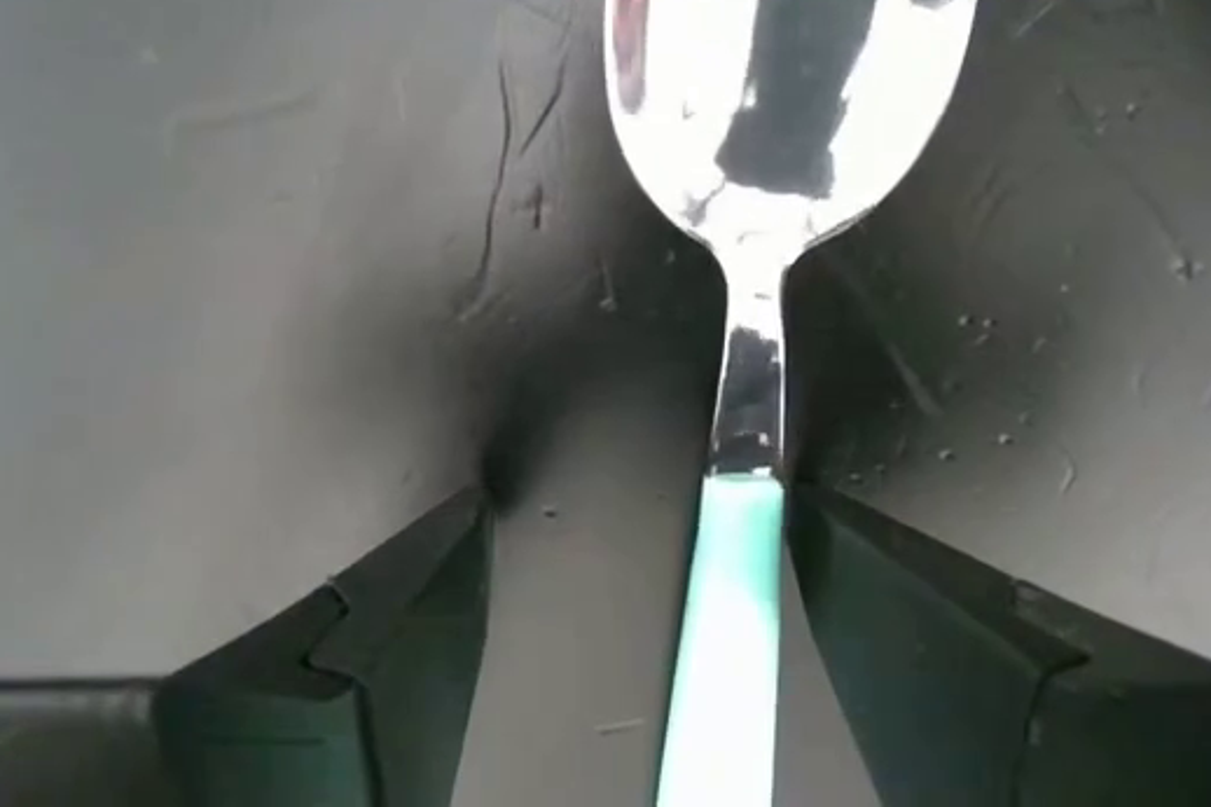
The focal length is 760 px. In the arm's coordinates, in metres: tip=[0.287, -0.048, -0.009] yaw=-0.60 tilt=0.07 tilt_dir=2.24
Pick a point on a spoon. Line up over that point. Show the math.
Spoon: pixel (782, 106)
Where the gripper would land: (651, 522)
Offset right in the image ~ 0.013 m
Offset up in the image ~ 0.056 m
Image right, in the arm's axes = (cos(yaw), sin(yaw)) = (cos(-0.60), sin(-0.60)) = (0.825, -0.565)
Image up, in the arm's axes = (-sin(yaw), cos(yaw)) = (0.565, 0.825)
Move = offset right * image right + offset up * image up = 0.013 * (0.825, -0.565) + 0.056 * (0.565, 0.825) = (0.042, 0.039) m
Target = tip + move = (0.287, -0.048) + (0.042, 0.039) = (0.329, -0.009) m
Length of the move = sqrt(0.042**2 + 0.039**2) = 0.057 m
Already lined up (within 0.02 m)? 0.057 >= 0.02, so no
